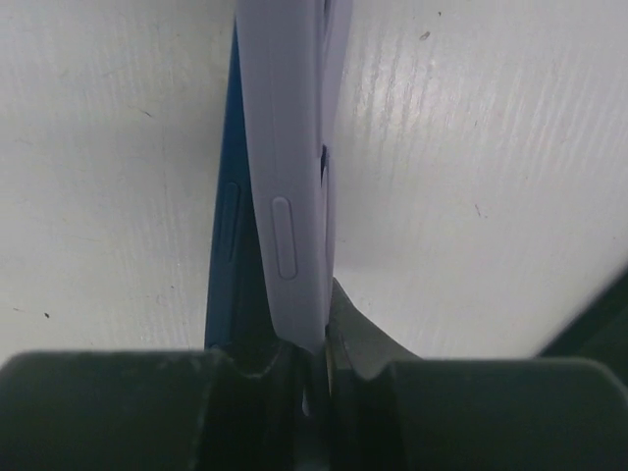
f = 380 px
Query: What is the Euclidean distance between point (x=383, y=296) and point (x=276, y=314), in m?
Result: 0.092 m.
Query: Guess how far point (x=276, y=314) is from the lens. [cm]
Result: 7.9 cm.
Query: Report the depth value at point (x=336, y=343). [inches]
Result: 3.3 in.
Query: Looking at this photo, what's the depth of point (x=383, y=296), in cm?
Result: 16.3 cm.
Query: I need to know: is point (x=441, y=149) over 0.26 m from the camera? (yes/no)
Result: No.
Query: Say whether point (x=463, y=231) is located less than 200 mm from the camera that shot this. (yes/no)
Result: Yes.
